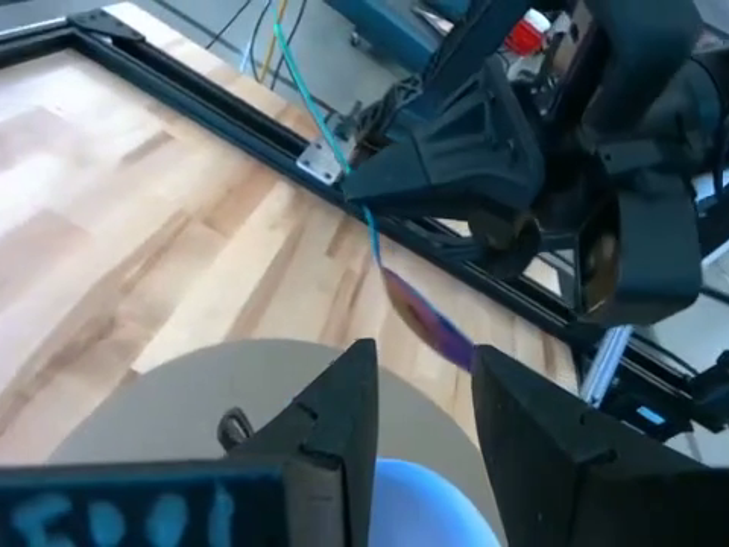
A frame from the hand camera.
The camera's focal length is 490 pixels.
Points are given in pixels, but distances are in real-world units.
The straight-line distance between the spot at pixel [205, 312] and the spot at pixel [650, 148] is 35.7 centimeters.
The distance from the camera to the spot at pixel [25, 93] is 49.9 centimeters.
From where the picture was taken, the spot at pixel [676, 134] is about 19.3 centimeters away.
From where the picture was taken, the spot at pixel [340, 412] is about 7.1 centimeters away.
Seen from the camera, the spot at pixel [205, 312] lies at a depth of 43.1 centimeters.
